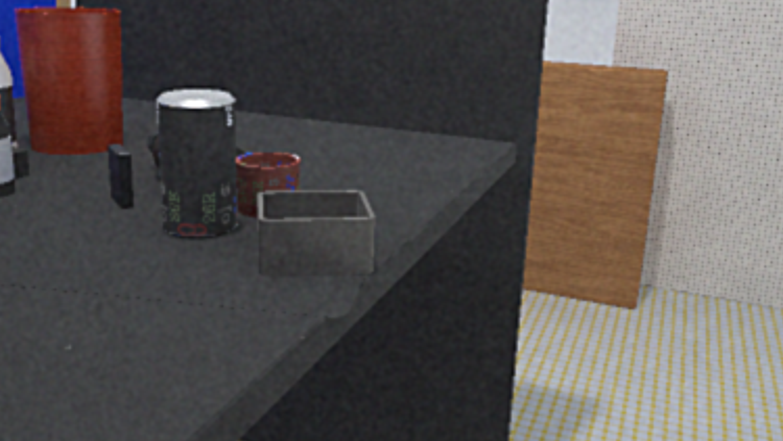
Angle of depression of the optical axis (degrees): 18
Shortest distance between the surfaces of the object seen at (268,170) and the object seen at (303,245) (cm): 6.2
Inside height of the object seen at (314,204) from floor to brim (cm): 4.2
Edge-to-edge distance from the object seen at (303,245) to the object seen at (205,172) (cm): 3.6
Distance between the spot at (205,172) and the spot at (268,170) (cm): 7.7
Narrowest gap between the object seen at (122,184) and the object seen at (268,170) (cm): 9.9
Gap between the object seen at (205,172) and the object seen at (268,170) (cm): 1.8
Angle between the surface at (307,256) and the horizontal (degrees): 90
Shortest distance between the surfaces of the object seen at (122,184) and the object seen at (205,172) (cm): 6.0
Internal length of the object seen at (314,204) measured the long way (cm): 8.3
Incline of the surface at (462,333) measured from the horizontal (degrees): 90
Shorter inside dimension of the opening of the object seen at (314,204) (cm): 7.0
